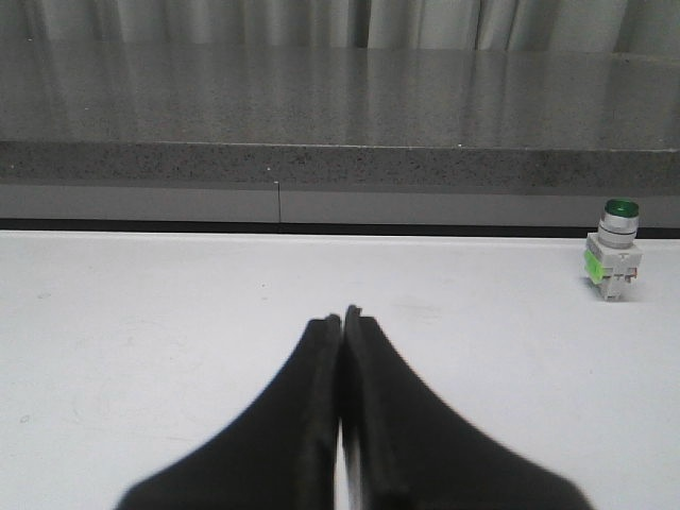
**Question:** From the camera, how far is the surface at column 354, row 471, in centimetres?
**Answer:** 8.8 cm

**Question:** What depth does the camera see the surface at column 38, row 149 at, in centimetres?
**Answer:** 49.2 cm

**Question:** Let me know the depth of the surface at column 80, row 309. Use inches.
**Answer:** 16.5 in

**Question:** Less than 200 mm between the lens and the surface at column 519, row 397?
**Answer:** nope

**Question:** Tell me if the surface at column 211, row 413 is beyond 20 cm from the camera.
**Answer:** yep

